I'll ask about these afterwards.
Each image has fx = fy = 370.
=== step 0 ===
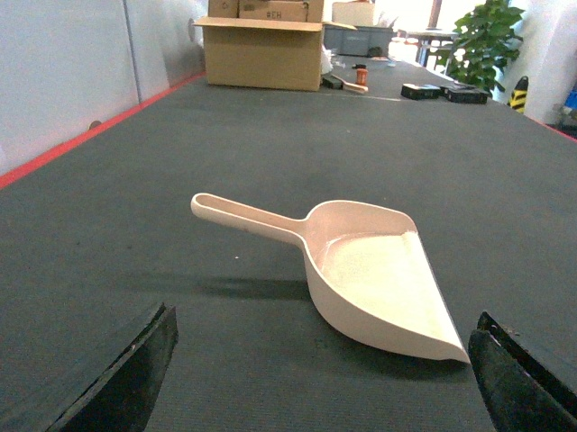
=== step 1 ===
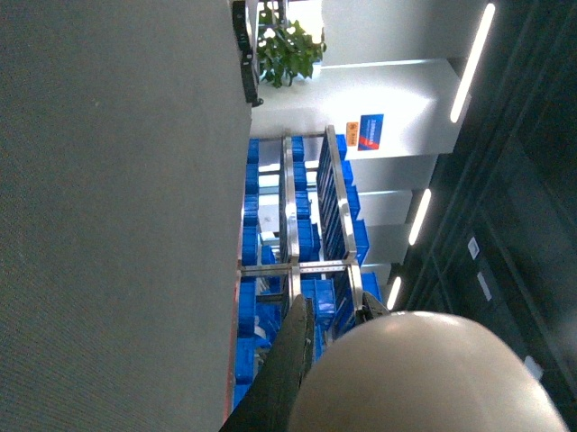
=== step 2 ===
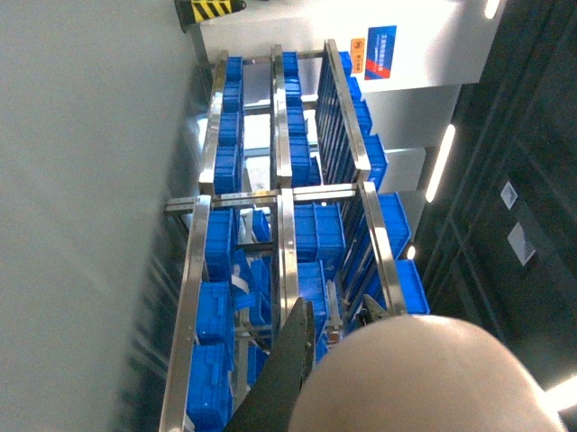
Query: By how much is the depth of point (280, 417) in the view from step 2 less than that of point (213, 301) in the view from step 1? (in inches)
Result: 24.3
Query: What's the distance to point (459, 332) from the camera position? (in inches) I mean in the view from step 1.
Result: 3.0
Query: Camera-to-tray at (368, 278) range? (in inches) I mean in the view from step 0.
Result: 16.5
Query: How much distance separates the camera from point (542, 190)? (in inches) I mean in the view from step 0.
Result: 26.2
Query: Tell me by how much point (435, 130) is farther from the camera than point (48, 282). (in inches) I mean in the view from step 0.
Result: 23.9
